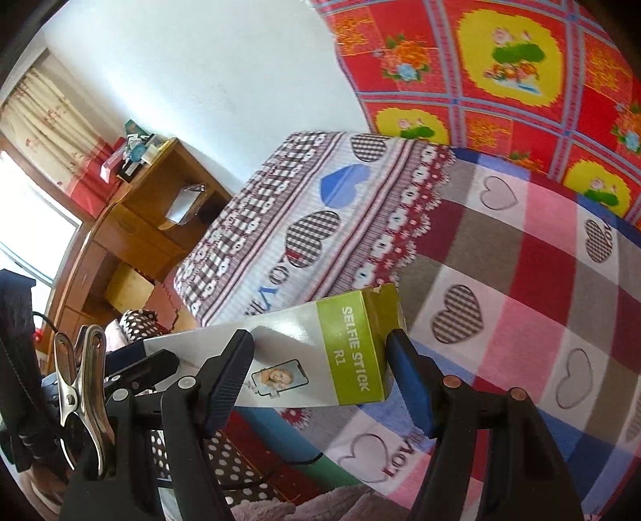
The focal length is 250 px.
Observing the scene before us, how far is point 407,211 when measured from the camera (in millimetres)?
265

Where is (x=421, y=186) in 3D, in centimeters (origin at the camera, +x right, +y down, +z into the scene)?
(12.3, -10.0, 27.3)

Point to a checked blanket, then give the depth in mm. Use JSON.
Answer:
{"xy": [521, 281], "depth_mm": 178}

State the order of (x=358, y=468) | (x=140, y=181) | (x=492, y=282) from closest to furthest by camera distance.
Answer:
(x=358, y=468)
(x=492, y=282)
(x=140, y=181)

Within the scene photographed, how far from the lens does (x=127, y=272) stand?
1748 millimetres

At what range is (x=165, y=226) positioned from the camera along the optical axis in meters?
1.279

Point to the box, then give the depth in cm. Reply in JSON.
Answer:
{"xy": [357, 353], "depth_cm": 10.2}

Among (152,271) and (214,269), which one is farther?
(152,271)

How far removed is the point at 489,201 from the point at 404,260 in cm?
12.7

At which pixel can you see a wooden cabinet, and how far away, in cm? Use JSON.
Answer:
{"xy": [132, 233], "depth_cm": 139.7}

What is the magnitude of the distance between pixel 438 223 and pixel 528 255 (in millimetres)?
107

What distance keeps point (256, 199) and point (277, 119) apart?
0.218 meters

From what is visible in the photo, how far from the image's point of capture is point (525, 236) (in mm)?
191

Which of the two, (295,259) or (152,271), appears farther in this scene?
(152,271)

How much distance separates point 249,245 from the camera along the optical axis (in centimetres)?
34.5

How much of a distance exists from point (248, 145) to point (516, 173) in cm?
67.1

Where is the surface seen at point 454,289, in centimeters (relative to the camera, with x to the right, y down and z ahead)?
(12.4, 1.9, 20.6)

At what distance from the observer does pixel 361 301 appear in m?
0.103

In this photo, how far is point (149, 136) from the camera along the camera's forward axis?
105.5 centimetres

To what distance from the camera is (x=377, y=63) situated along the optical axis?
0.725 ft
